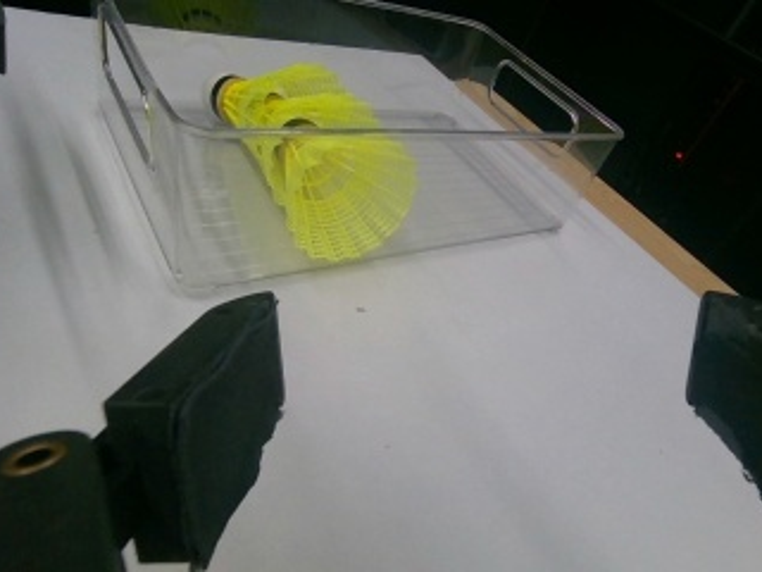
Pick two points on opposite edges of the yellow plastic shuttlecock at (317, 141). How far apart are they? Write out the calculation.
Actual size ≈ 10.5 cm
Edges: (275, 72), (380, 245)
Size in pixels = √((380 - 275)² + (245 - 72)²) = 202 px
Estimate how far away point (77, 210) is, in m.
0.224
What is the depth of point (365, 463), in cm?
18.8
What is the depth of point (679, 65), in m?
1.275
